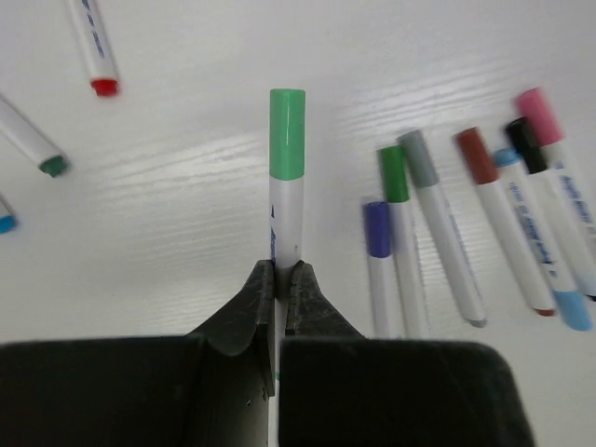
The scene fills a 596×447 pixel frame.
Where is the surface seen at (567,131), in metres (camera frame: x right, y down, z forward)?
(0.148, -0.054, 0.200)

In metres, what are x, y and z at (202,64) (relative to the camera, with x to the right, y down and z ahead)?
(-0.051, -0.085, 0.188)

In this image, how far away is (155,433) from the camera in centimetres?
2.9

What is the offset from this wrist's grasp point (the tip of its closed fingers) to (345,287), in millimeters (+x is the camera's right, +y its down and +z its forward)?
(33, 18, 66)

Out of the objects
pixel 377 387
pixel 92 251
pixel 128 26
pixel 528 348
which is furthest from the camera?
pixel 528 348

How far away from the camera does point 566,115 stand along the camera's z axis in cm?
19.8

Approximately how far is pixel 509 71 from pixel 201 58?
16.3 centimetres

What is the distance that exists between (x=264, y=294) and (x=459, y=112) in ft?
0.513

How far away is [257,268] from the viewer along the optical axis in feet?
0.437

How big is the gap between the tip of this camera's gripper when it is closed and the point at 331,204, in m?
0.067

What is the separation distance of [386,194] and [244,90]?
9.5 cm

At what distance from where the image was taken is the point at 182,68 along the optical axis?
18.8 cm

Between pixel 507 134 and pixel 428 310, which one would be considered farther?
pixel 428 310

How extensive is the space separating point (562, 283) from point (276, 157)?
19.4cm

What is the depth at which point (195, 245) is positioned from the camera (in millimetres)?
208

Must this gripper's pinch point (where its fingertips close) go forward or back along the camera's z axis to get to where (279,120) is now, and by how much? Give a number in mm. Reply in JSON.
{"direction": "back", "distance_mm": 29}

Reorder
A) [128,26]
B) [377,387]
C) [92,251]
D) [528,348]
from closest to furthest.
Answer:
[377,387], [128,26], [92,251], [528,348]

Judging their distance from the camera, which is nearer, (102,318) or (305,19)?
(305,19)

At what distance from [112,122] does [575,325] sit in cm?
29.4

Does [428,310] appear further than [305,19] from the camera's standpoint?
Yes

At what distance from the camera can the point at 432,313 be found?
0.221 metres

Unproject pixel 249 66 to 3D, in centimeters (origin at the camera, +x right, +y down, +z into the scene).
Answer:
(-2.7, -8.4, 18.9)

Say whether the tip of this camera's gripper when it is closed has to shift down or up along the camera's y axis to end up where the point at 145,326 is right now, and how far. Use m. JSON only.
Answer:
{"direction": "down", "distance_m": 0.042}

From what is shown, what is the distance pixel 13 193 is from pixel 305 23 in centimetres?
18.2

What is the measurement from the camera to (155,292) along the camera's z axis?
21.3 centimetres

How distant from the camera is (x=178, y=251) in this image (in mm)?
208

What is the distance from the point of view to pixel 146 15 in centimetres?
18.2
